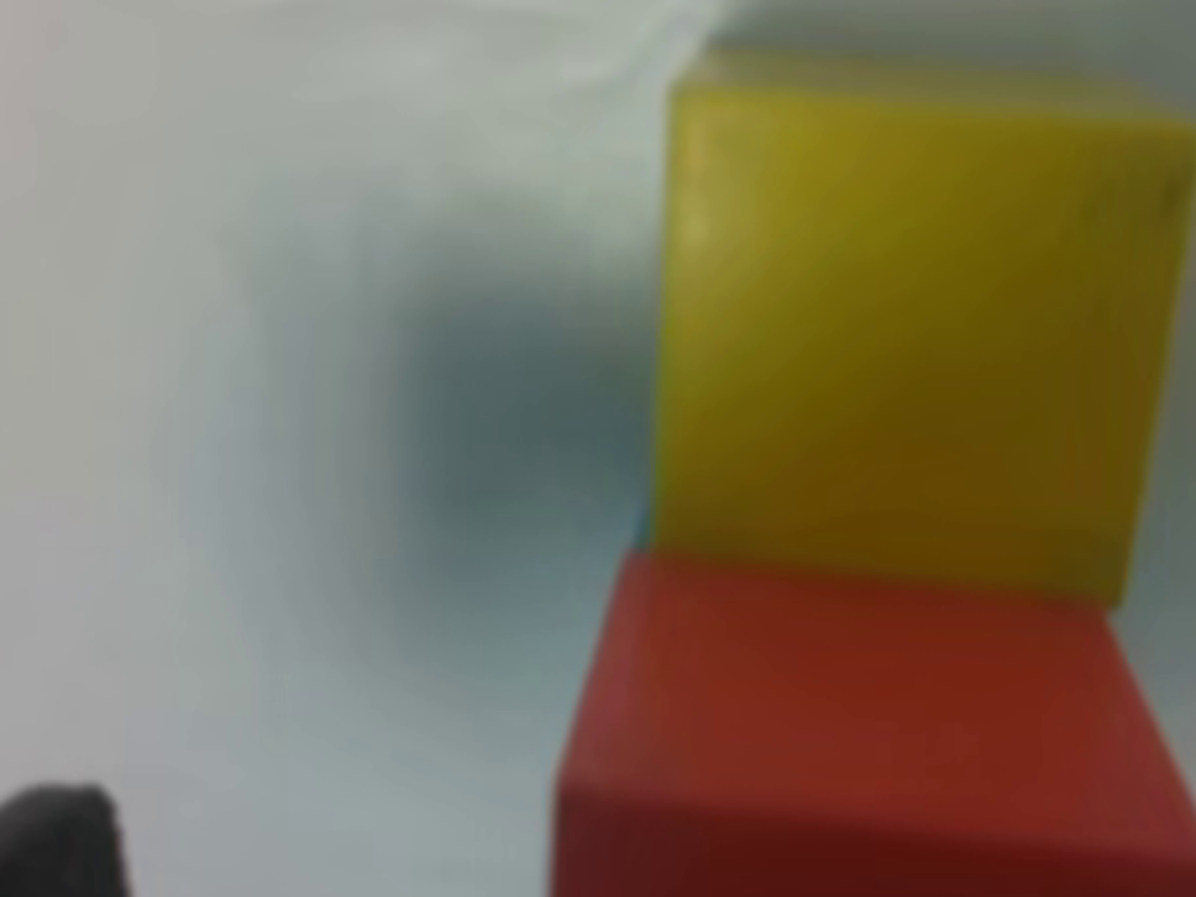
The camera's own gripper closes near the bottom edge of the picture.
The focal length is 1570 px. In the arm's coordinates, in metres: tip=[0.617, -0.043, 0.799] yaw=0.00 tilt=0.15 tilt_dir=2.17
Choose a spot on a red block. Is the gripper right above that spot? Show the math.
Red block: at (879, 832)
Going straight down, the gripper lands at: (764, 869)
Gap right in the picture ≈ 0.008 m
Gap up in the picture ≈ 0.013 m
Picture right, in the arm's axes = (cos(yaw), sin(yaw)) = (cos(0.00), sin(0.00)) = (1.000, 0.000)
Picture up, in the arm's axes = (-sin(yaw), cos(yaw)) = (0.000, 1.000)
Move = gap right * picture right + gap up * picture up = 0.008 * (1.000, 0.000) + 0.013 * (0.000, 1.000) = (0.008, 0.013) m
New position = tip + move = (0.617, -0.043) + (0.008, 0.013) = (0.625, -0.030) m
Length of the move = sqrt(0.008^2 + 0.013^2) = 0.015 m
Lined up (within 0.02 m)? 0.015 < 0.02, so yes
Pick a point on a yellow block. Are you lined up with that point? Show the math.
Yellow block: at (921, 276)
Going straight down, the gripper lands at: (764, 869)
Gap right in the picture ≈ 0.011 m
Gap up in the picture ≈ 0.043 m
Picture right, in the arm's axes = (cos(yaw), sin(yaw)) = (cos(0.00), sin(0.00)) = (1.000, 0.000)
Picture up, in the arm's axes = (-sin(yaw), cos(yaw)) = (0.000, 1.000)
Move = gap right * picture right + gap up * picture up = 0.011 * (1.000, 0.000) + 0.043 * (0.000, 1.000) = (0.011, 0.043) m
New position = tip + move = (0.617, -0.043) + (0.011, 0.043) = (0.628, 0.000) m
Length of the move = sqrt(0.011^2 + 0.043^2) = 0.044 m
Lined up (within 0.02 m)? 0.044 >= 0.02, so no
